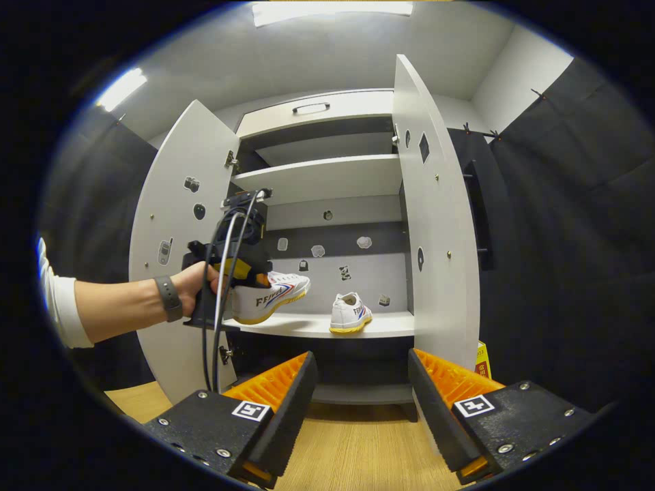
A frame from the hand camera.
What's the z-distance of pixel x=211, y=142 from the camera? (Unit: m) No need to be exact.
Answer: ~0.45m
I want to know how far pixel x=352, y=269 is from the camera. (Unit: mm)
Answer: ~736mm
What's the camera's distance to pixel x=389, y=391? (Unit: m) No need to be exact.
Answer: ~0.41m
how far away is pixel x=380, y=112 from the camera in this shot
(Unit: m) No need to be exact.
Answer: ~0.50m
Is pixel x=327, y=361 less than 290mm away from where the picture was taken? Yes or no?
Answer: no
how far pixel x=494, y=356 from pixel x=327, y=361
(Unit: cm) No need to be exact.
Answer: ~72cm
